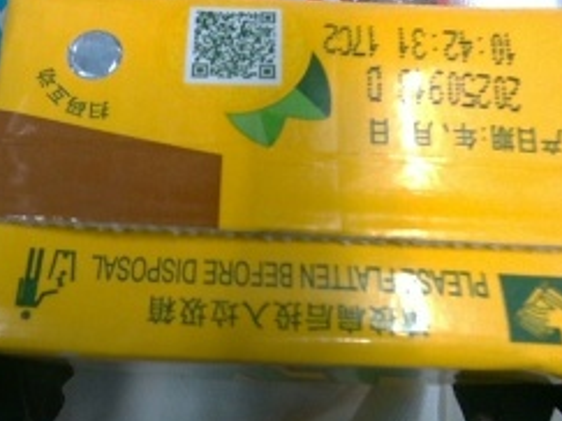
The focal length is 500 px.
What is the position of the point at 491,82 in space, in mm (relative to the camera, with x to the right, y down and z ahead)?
(29, -18, 75)

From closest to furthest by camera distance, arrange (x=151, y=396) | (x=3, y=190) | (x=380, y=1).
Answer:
(x=3, y=190) → (x=380, y=1) → (x=151, y=396)

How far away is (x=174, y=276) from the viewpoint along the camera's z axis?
62 mm

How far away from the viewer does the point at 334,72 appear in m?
0.072

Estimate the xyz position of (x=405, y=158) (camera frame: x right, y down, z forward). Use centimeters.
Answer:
(1.6, -0.7, 7.0)

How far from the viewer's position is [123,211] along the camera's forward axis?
6.3 cm

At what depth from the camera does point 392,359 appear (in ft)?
0.208

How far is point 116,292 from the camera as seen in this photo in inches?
2.40

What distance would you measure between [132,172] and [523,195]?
0.169ft

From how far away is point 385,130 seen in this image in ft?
0.233

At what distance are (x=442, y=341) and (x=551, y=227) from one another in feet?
0.069

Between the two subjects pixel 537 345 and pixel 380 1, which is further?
pixel 380 1

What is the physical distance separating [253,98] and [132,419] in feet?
0.363

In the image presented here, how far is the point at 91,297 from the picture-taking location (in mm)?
60

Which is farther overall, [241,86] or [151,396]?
[151,396]

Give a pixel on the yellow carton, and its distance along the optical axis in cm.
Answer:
[287, 167], 6.8 cm

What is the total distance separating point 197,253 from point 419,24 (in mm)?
46

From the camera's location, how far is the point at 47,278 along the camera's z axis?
0.197 ft
